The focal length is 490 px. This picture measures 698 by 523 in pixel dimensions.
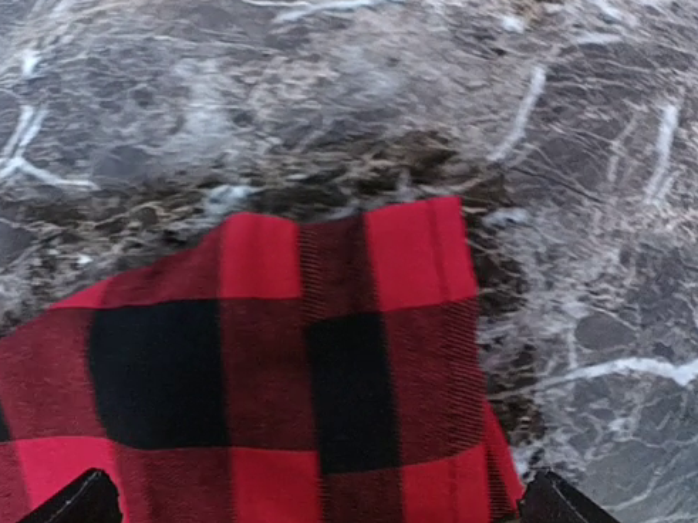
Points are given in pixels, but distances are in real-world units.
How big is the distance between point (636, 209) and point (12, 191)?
22.6cm

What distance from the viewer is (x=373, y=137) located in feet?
0.490

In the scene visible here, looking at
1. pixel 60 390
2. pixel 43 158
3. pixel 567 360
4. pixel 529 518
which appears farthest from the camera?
pixel 43 158

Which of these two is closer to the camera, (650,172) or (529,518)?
(529,518)

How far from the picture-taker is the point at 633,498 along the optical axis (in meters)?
0.126

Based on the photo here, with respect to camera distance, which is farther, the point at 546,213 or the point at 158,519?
the point at 546,213

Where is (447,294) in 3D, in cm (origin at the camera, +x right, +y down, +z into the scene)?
(2.3, 0.8, 11.4)

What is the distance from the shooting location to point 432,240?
0.383ft

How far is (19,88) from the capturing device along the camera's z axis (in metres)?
0.165

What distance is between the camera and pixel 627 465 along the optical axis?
12.8cm

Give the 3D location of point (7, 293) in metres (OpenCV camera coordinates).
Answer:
(-0.128, 0.012, 0.152)

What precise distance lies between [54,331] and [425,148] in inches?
4.80

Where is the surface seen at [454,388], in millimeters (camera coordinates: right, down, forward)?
(25, 30, 111)

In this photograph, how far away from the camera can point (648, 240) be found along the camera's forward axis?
0.138m

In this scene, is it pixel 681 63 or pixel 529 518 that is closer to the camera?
pixel 529 518

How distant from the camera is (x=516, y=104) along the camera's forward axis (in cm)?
14.8

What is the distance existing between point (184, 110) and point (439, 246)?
0.101 metres

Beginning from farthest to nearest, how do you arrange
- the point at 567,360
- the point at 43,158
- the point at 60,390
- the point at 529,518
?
the point at 43,158 → the point at 567,360 → the point at 60,390 → the point at 529,518

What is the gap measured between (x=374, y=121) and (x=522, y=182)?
0.050 meters

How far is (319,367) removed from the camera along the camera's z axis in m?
0.114

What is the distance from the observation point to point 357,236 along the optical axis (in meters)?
0.118

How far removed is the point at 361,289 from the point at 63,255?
0.110 m
